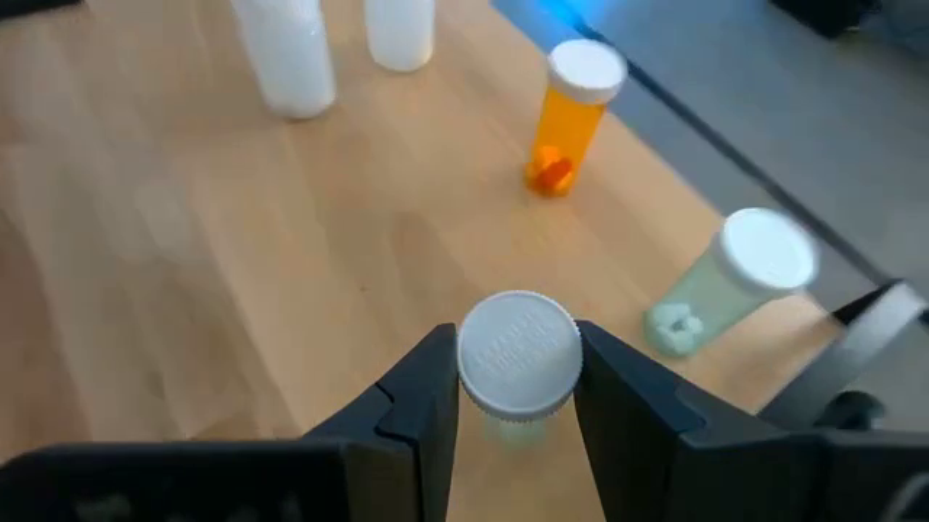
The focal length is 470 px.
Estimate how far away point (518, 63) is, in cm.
25.5
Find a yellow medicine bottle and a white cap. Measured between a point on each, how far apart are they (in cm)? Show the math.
Yellow medicine bottle: pixel (585, 63), depth: about 16.1 cm
White cap: pixel (520, 357), depth: about 9.6 cm
Offset in the image plane: about 9.3 cm
Depth offset = 16.1 - 9.6 = 6.5 cm
Distance = sqrt(offset in the image plane^2 + depth offset^2) = sqrt(9.3^2 + 6.5^2) = 11.3 cm
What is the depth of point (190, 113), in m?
0.216
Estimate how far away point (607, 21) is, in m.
2.041
